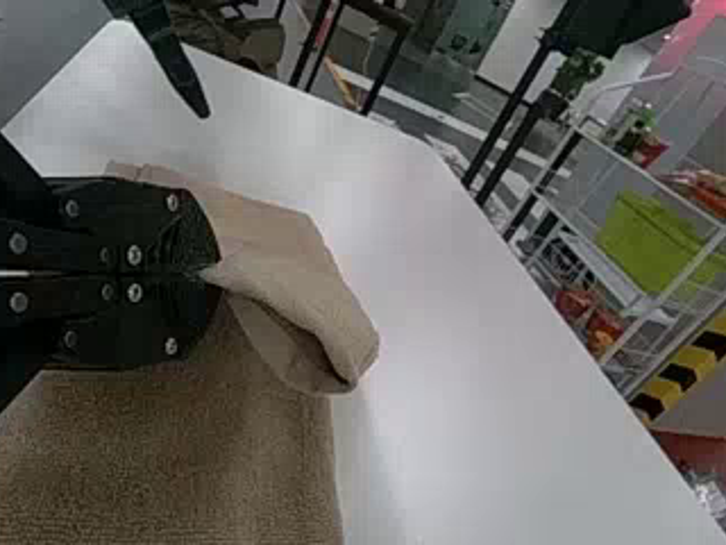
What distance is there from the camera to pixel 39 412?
0.222 metres

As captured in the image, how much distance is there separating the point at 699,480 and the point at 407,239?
1816mm

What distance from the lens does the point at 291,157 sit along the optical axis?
24.50 inches

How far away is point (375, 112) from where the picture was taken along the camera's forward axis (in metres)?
4.635

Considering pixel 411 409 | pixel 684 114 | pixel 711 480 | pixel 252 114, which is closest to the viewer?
pixel 411 409

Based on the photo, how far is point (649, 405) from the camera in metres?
2.049

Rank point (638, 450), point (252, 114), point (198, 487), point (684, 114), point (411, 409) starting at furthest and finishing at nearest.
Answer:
point (684, 114) → point (252, 114) → point (638, 450) → point (411, 409) → point (198, 487)

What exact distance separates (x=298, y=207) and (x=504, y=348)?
0.253 m

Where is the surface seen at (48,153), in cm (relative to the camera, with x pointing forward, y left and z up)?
(40.7, 25.3, 9.6)

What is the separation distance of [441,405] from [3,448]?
0.853 ft

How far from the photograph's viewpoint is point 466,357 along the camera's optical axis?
0.431 metres

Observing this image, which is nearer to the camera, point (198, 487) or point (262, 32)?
point (198, 487)

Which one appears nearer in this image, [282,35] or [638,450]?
[638,450]

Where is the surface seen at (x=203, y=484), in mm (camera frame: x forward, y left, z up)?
(226, 72, -96)

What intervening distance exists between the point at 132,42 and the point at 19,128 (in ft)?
1.158

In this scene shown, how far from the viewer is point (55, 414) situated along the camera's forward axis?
0.224 metres

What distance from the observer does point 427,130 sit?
4.975 meters

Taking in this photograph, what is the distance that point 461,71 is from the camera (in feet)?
30.667

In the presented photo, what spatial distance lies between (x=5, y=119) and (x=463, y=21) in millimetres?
8646

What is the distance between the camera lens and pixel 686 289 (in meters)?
1.386

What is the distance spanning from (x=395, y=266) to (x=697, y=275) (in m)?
1.283

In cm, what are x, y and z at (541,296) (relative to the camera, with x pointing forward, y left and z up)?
(61.9, -22.8, -3.0)

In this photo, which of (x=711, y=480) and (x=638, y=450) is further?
(x=711, y=480)
